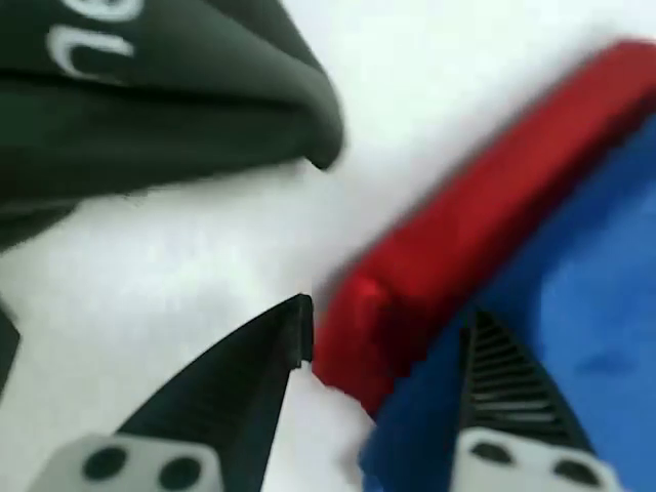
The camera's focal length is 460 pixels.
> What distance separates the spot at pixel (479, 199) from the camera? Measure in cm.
Somewhere near 14.1 centimeters.
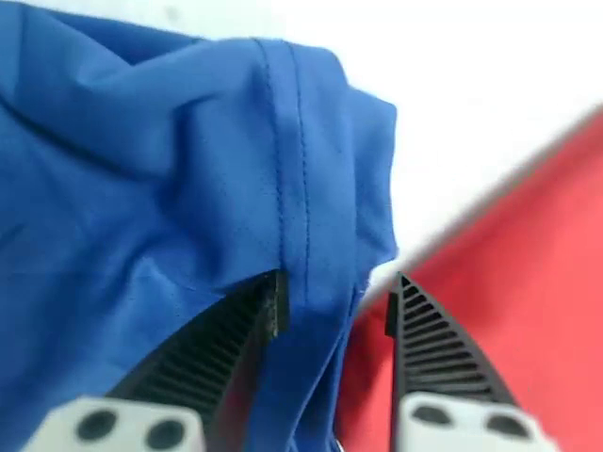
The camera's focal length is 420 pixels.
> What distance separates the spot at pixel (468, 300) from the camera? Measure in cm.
Somewhere near 13.9 centimeters.
